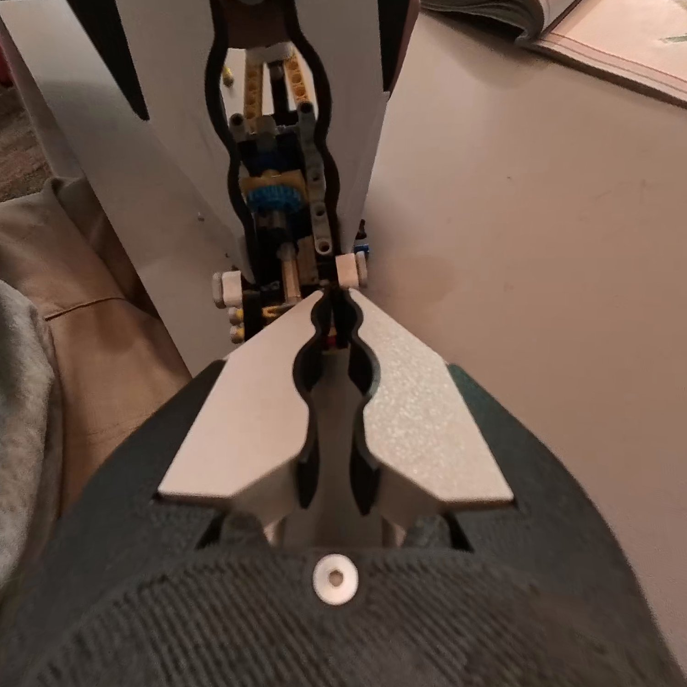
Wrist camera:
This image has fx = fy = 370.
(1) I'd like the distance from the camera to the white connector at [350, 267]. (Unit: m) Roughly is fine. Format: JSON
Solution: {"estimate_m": 0.15}
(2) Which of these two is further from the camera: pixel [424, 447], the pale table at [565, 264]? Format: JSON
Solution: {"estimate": "pale table at [565, 264]"}
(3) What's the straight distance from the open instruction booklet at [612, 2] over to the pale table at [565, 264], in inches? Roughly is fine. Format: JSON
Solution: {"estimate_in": 8}
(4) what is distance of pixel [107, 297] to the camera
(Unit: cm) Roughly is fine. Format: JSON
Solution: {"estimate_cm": 25}
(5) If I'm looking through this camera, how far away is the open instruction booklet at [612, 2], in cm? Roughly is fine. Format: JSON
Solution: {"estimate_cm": 23}
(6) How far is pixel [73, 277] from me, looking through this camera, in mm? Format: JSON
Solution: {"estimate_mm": 249}
